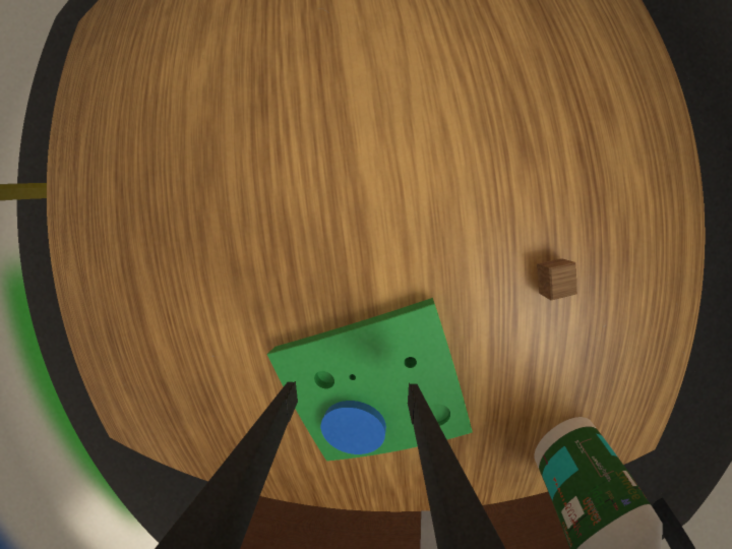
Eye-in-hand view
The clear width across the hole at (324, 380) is 1.5 cm.
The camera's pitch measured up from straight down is 13°.
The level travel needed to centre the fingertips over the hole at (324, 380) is 3.0 cm.
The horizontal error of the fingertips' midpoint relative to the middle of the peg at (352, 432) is 5.4 cm.
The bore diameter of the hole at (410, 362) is 0.8 cm.
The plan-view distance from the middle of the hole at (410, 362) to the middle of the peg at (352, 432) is 6.9 cm.
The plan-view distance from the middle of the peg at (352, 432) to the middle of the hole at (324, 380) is 4.4 cm.
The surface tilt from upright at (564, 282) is 90°.
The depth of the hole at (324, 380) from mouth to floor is 0.8 cm.
